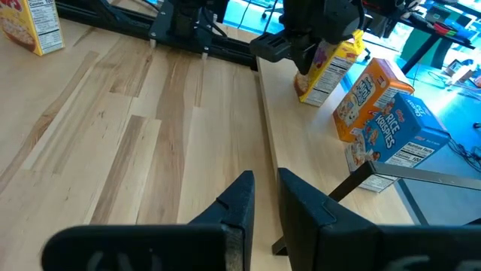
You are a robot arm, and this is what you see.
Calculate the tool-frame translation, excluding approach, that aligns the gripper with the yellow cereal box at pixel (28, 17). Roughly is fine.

0.31 metres to the left, 0.09 metres up

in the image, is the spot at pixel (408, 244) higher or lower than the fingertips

Lower

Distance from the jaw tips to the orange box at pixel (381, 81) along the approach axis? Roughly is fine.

About 0.25 metres

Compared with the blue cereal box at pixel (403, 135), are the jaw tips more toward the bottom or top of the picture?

Bottom

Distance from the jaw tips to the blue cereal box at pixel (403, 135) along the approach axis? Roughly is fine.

About 0.17 metres

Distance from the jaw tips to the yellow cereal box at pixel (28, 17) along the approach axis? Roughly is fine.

About 0.28 metres

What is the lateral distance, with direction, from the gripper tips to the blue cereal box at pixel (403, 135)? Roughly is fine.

0.18 metres to the right

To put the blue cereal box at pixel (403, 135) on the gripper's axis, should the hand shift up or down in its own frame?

Down

